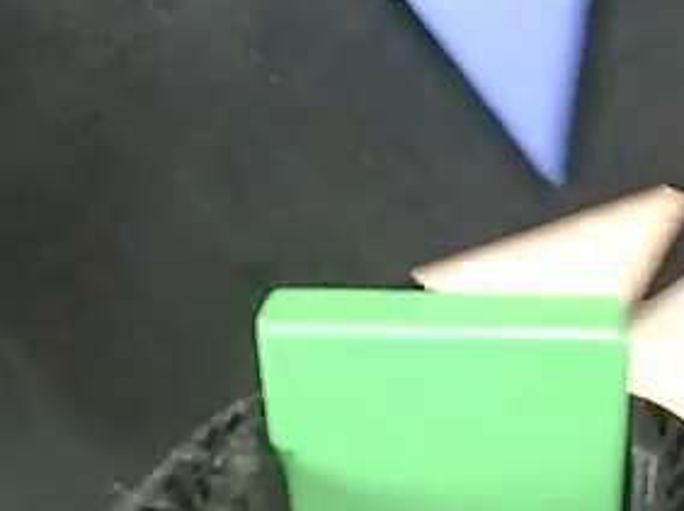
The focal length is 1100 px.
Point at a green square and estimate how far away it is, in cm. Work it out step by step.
Pixel: (445, 427)
Endpoints: (273, 444), (624, 456)
Apparent size = √((624 − 273)² + (456 − 444)²) = 351 px
Real size ≈ 3.8 cm
Distance = focal length × real size / apparent size = 1100 × 3.8 / 351 = 11.9 cm
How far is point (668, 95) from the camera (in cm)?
19.7
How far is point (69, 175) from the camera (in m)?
0.20
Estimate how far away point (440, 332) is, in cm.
11.2
